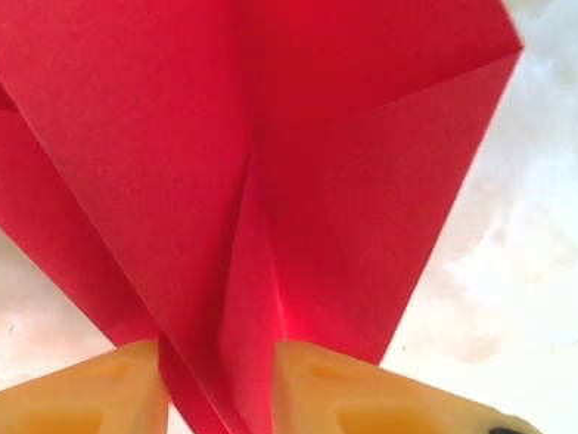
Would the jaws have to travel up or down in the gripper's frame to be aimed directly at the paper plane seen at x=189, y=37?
Move the gripper up.
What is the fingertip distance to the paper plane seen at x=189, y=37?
About 5.2 cm straight-line.
